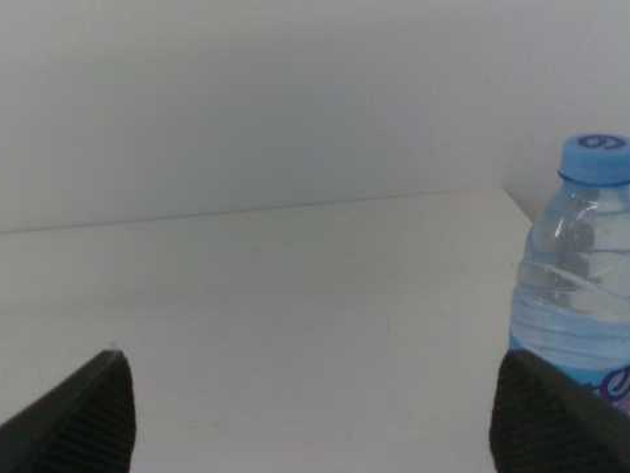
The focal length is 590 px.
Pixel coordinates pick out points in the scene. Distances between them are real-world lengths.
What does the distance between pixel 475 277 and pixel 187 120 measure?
31.9cm

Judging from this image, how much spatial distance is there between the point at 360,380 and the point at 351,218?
9.99 inches

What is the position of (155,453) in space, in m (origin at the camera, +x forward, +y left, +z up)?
(0.339, 0.092, -0.126)

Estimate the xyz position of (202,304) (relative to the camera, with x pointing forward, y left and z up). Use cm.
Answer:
(48.2, 9.2, -5.6)

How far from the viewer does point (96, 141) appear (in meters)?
0.601

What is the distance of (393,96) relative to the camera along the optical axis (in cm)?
60.4

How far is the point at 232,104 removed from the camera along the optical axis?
1.952 feet

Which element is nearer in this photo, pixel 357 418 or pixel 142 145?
pixel 357 418

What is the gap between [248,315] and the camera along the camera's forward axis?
1.517 ft

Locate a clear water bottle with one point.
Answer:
(593, 284)

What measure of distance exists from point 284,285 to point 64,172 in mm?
286

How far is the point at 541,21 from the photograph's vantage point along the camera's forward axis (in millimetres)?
582

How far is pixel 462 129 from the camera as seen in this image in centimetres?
62.7

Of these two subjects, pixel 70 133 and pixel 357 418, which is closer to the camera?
pixel 357 418

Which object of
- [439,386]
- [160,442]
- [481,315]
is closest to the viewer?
[160,442]

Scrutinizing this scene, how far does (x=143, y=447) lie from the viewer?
0.344 metres

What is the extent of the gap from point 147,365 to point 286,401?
0.108 meters

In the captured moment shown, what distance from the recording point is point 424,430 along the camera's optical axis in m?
0.347
